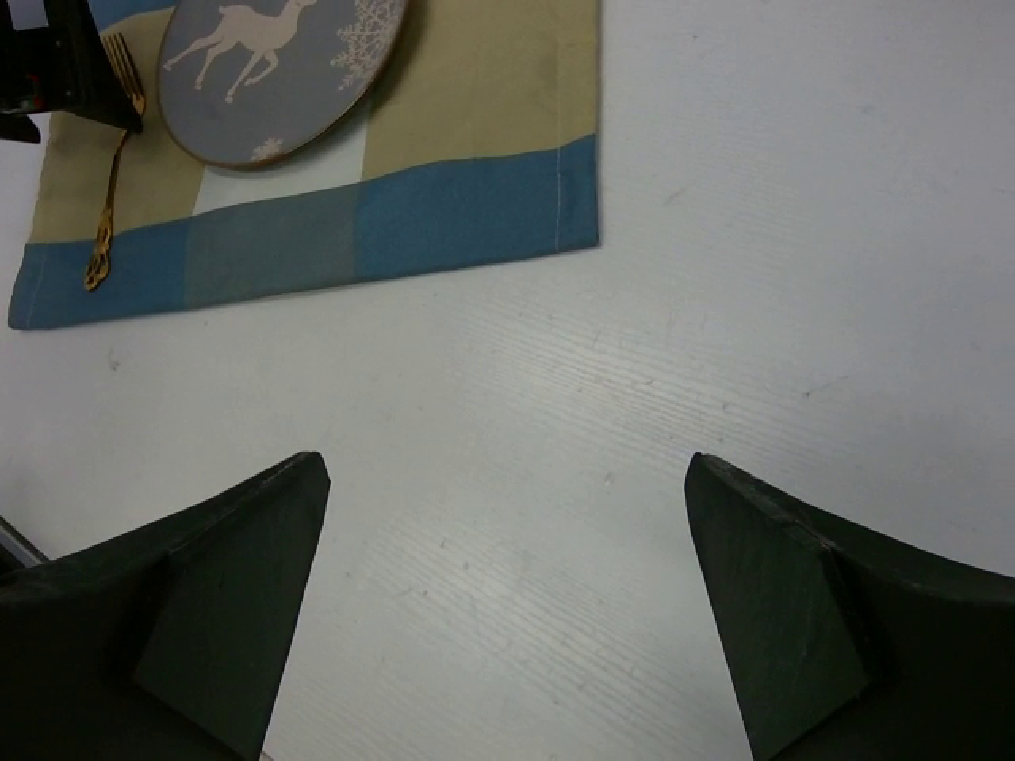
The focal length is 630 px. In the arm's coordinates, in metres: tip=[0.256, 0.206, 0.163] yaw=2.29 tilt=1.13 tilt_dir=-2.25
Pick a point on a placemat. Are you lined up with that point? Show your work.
Placemat: pixel (463, 165)
Spot straight below the gripper: (626, 497)
Gap right in the picture ≈ -0.083 m
Gap up in the picture ≈ 0.189 m
Picture right, in the arm's axes = (cos(yaw), sin(yaw)) = (cos(2.29), sin(2.29)) = (-0.659, 0.752)
Picture up, in the arm's axes = (-sin(yaw), cos(yaw)) = (-0.752, -0.659)
Move = gap right · picture right + gap up · picture up = -0.083 · (-0.659, 0.752) + 0.189 · (-0.752, -0.659) = (-0.087, -0.187) m
New position = tip + move = (0.256, 0.206) + (-0.087, -0.187) = (0.169, 0.019) m
Distance to move = √((-0.087)² + (-0.187)²) = 0.206 m
Lined up (within 0.02 m)? 0.206 ≥ 0.02, so no
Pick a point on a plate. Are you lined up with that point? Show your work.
Plate: pixel (259, 75)
Spot straight below the gripper: (626, 497)
Gap right in the picture ≈ -0.241 m
Gap up in the picture ≈ 0.297 m
Picture right, in the arm's axes = (cos(yaw), sin(yaw)) = (cos(2.29), sin(2.29)) = (-0.659, 0.752)
Picture up, in the arm's axes = (-sin(yaw), cos(yaw)) = (-0.752, -0.659)
Move = gap right · picture right + gap up · picture up = -0.241 · (-0.659, 0.752) + 0.297 · (-0.752, -0.659) = (-0.065, -0.377) m
New position = tip + move = (0.256, 0.206) + (-0.065, -0.377) = (0.191, -0.171) m
Distance to move = √((-0.065)² + (-0.377)²) = 0.383 m
Lined up (within 0.02 m)? 0.383 ≥ 0.02, so no
